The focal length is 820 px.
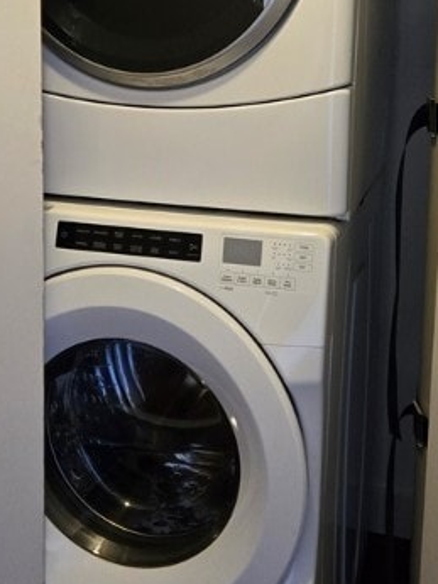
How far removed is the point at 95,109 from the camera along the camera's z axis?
4.25 feet

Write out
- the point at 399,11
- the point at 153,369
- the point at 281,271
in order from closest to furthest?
the point at 281,271
the point at 153,369
the point at 399,11

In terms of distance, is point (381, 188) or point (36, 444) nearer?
point (36, 444)

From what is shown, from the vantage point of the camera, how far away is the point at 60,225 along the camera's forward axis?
52.1 inches

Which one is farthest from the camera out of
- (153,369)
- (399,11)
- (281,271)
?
(399,11)

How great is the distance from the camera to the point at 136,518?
1.54 m

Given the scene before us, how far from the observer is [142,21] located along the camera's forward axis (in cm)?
125

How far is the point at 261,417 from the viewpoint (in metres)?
1.29

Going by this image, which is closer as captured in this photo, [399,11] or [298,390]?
[298,390]

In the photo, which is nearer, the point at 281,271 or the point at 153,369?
the point at 281,271

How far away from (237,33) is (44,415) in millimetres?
711

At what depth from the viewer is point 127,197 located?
1332mm

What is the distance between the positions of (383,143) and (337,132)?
523 millimetres

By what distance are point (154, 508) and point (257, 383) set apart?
0.40 meters

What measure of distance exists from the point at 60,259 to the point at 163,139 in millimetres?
253

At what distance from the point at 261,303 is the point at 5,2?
58cm

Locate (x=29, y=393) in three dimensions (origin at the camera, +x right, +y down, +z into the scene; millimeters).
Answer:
(-294, 152, 1330)

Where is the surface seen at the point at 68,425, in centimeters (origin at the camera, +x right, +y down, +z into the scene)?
(-27, 23, 153)

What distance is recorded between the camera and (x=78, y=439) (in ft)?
5.08

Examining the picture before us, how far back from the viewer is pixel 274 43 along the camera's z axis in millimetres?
1191

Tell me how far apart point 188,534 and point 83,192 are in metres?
0.61

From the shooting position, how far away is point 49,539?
1.45 metres

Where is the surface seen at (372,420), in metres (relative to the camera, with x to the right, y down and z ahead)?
(0.37, 0.30, 2.00)
